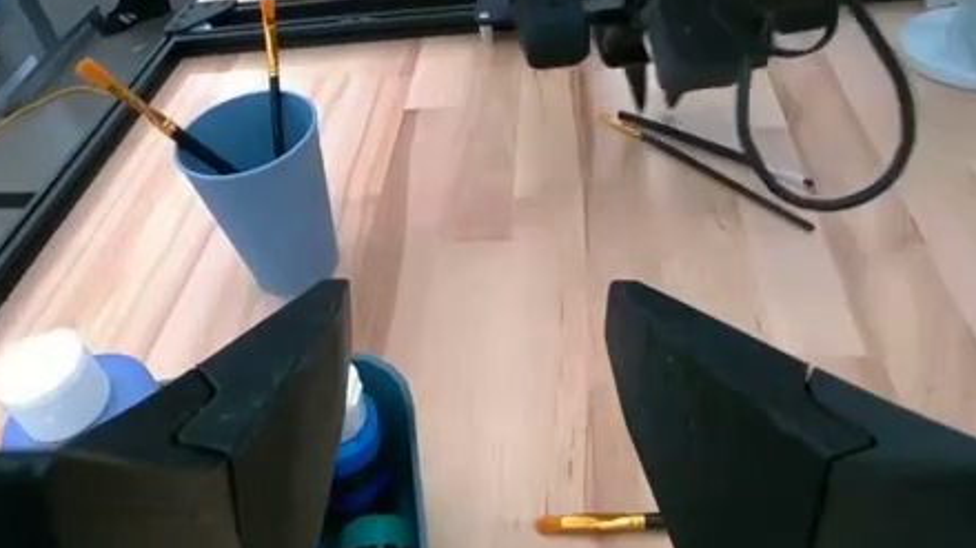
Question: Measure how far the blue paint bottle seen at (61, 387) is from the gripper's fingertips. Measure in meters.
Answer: about 0.155 metres

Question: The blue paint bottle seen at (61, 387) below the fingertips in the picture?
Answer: yes

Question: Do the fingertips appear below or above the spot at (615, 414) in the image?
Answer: above

